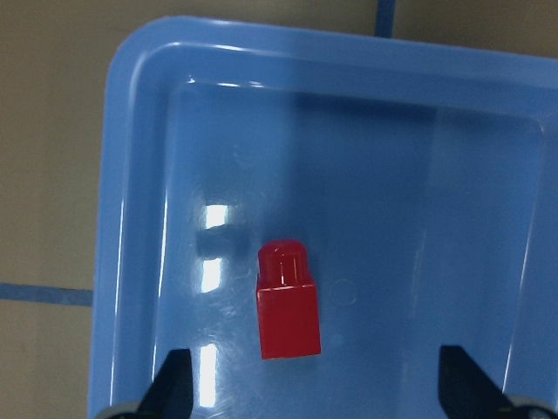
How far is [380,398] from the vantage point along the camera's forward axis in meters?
0.237

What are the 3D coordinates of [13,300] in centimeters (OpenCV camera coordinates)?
(-14.4, 4.8, 21.7)

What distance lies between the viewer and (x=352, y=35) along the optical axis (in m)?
0.190

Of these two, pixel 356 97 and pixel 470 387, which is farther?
pixel 356 97

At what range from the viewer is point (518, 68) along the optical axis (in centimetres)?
19.5

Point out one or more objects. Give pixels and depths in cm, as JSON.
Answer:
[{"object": "blue tray", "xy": [139, 175], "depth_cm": 19.7}]

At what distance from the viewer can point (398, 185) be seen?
0.222m

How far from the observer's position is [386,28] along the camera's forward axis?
0.694 feet

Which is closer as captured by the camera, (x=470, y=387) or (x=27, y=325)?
(x=470, y=387)

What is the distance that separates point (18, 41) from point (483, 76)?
231mm

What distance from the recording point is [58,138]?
20.8 centimetres

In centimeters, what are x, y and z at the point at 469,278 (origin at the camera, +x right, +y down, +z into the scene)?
(10.7, 3.9, 23.1)

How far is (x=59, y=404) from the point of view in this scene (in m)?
0.225

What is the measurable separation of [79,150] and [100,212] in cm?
4.4

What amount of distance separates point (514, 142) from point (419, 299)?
10.1cm

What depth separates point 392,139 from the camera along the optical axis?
0.219 meters

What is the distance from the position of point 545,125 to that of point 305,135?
0.132m
